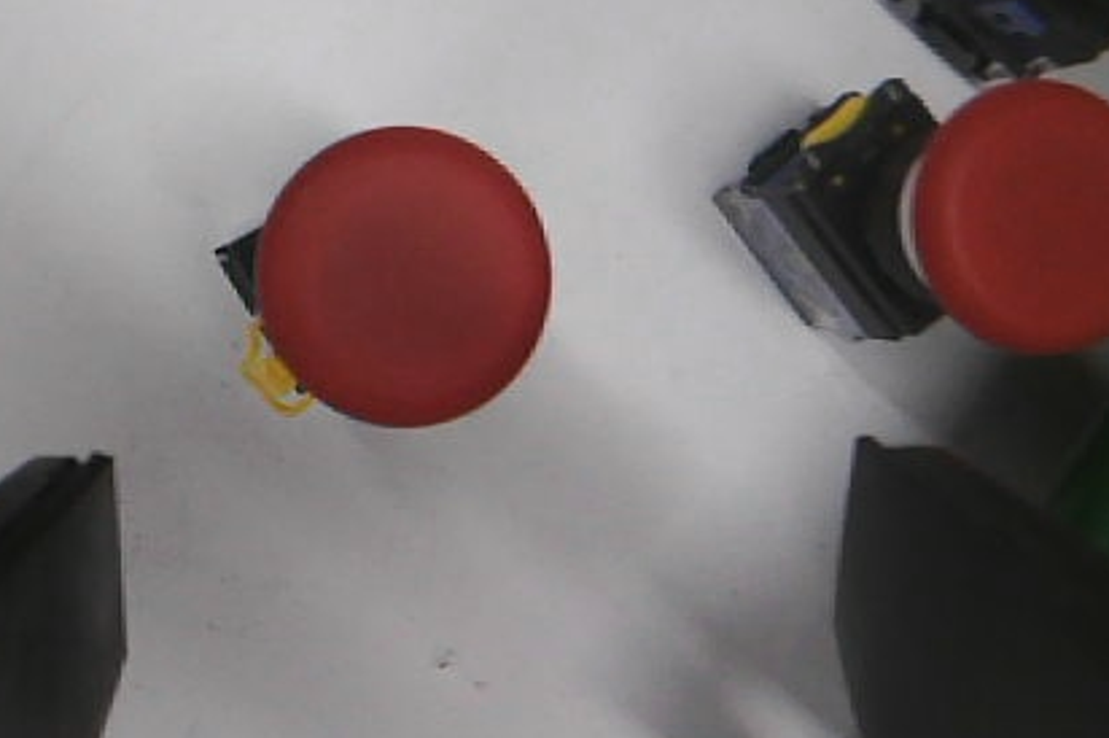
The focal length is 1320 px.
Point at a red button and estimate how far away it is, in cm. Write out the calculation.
Position in the image: (405, 254)
Endpoints: (403, 127), (403, 424)
Size in the image = 424 - 127 = 297 px
Physical size: about 3.8 cm
Distance = focal length * physical size / size in the image = 1320 * 3.8 / 297 = 16.9 cm
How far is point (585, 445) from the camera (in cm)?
24.9
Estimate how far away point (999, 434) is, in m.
0.266
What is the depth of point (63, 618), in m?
0.103
